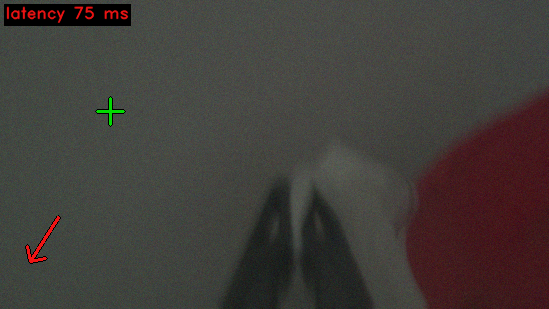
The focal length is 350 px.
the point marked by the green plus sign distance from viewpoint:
35.9 cm
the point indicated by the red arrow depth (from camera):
39.9 cm
